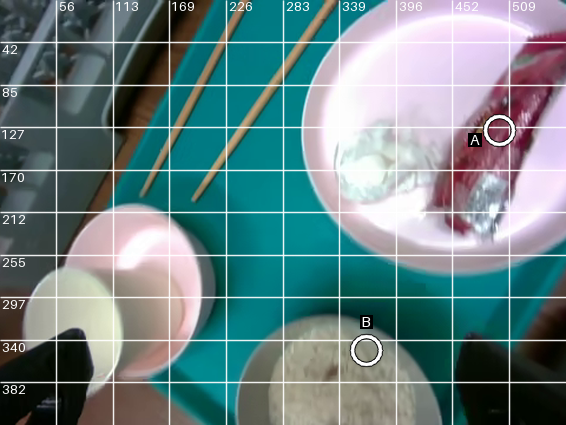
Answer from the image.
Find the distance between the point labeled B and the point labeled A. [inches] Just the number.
6.3
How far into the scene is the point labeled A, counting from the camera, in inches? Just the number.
9.1
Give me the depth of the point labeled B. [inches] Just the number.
10.1
